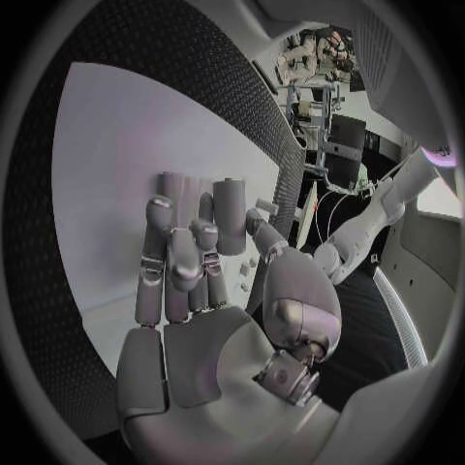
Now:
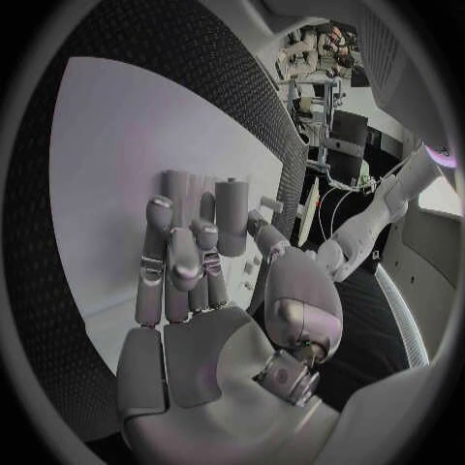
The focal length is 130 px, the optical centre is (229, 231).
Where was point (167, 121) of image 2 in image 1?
[164, 126]
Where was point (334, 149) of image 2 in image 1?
[332, 153]
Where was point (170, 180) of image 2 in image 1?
[166, 182]
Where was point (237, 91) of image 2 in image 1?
[233, 96]
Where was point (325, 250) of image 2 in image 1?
[322, 253]
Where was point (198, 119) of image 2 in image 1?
[194, 124]
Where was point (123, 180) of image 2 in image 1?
[122, 181]
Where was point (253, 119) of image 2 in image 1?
[249, 123]
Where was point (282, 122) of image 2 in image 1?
[278, 126]
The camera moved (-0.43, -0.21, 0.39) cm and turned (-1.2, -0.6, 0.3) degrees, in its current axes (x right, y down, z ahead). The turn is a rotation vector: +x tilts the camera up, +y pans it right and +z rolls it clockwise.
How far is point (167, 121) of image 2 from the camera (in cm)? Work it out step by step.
Match in image 1: (164, 126)
Lens distortion: too large to triangulate
Depth ≈ 8.9 cm
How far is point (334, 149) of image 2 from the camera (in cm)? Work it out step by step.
Match in image 1: (332, 153)
Lens distortion: too large to triangulate
Depth ≈ 80.9 cm
